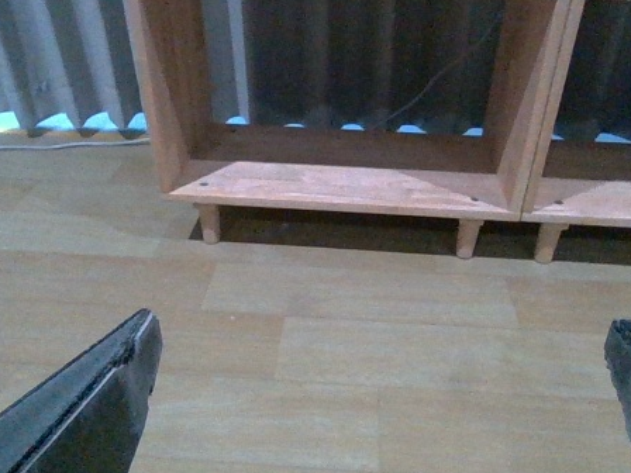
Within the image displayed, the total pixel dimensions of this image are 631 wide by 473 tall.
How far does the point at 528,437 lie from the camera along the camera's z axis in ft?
2.251

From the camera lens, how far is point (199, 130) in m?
1.056

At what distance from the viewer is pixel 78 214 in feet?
3.527

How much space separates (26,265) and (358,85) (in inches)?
28.65

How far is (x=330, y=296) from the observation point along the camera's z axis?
35.22 inches

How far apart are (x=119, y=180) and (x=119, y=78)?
9.84 inches

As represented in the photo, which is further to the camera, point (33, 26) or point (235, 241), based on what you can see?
point (33, 26)

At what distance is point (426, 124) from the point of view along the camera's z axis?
121.7cm

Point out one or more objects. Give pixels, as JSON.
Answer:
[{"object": "white cable", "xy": [10, 147]}]

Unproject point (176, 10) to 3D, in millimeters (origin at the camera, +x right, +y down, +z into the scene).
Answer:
(-225, -367, 905)

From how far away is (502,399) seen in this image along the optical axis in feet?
2.402

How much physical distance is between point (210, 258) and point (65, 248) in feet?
0.851

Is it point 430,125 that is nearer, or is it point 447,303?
point 447,303

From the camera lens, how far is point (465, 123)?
1196mm

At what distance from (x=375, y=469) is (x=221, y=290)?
0.381 meters

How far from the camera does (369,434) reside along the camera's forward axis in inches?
27.26

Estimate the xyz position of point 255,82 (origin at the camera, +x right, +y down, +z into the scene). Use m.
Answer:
(-0.129, -0.334, 1.211)
